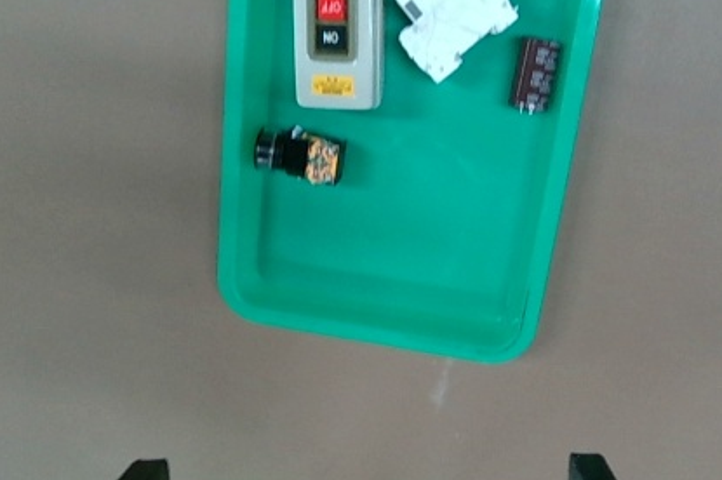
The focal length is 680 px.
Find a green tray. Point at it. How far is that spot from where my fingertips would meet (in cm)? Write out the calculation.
Where the fingertips would meet: at (373, 469), depth ≈ 16.4 cm
Green tray: at (423, 254), depth ≈ 55.6 cm
Forward = object depth - fingertip depth = 55.6 - 16.4 = 39.2 cm
Right of the fingertips ≈ 1.7 cm
Down from the fingertips ≈ -2.9 cm
Distance = sqrt(forward^2 + right^2 + down^2) = sqrt(39.2^2 + 1.7^2 + (-2.9)^2) = 39.3 cm
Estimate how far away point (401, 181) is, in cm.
53.9
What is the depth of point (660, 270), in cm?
53.7
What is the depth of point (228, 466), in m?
0.649
